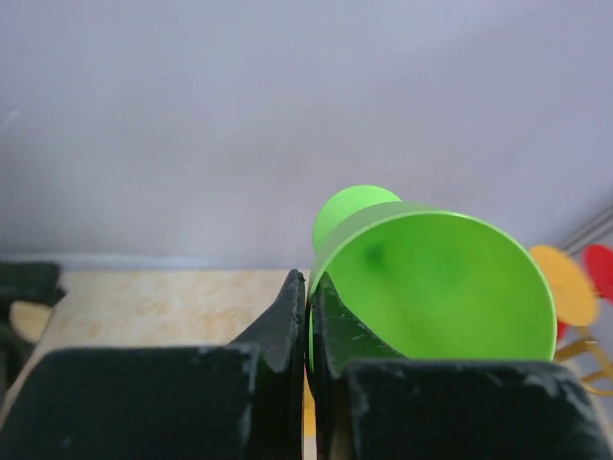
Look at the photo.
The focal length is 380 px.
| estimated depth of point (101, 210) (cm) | 48.6 |
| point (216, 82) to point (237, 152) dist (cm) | 9.6 |
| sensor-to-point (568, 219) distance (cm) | 77.9 |
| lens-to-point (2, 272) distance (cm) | 43.6 |
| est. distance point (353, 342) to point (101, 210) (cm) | 48.9 |
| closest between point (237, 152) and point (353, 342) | point (353, 342) |
